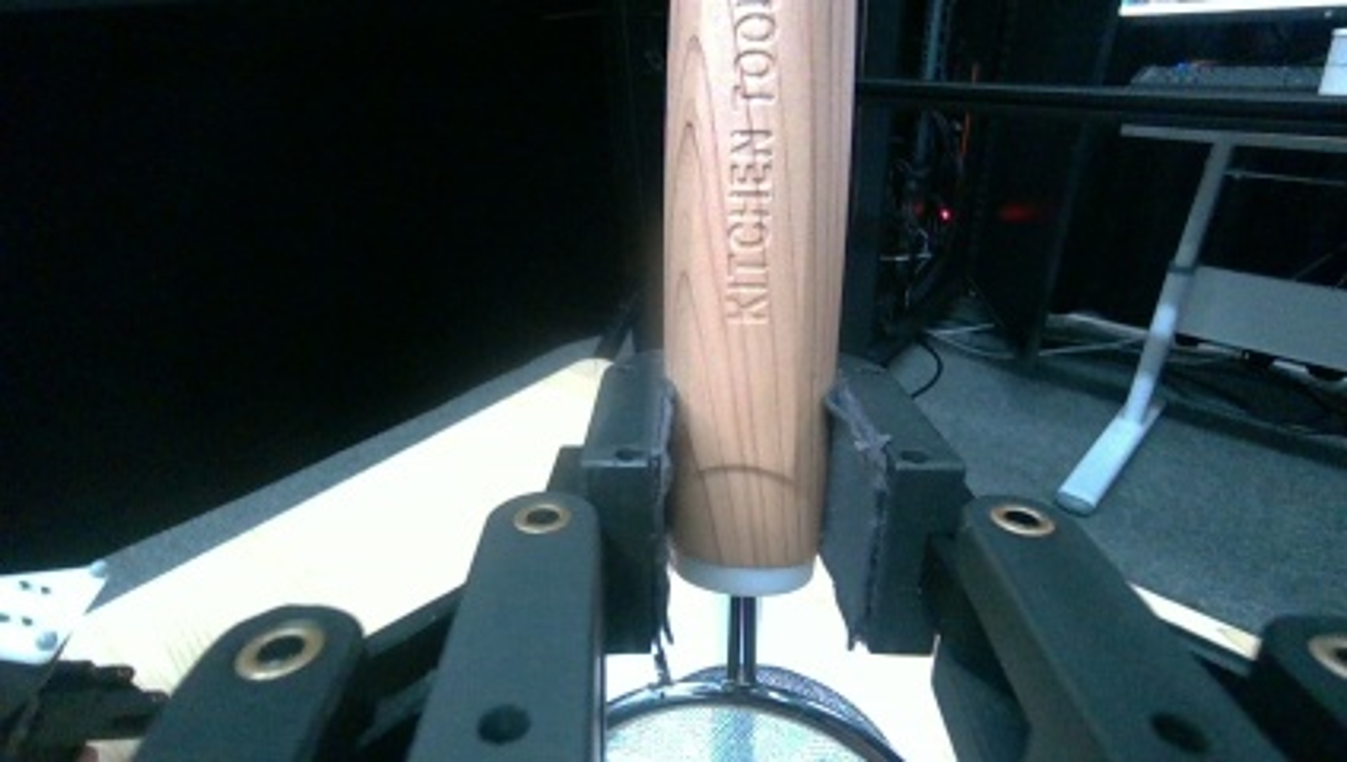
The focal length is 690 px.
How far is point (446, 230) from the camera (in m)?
1.33
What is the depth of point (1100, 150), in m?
1.69
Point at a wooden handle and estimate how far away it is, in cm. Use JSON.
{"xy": [760, 52], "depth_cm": 8.2}
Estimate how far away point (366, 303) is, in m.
1.28
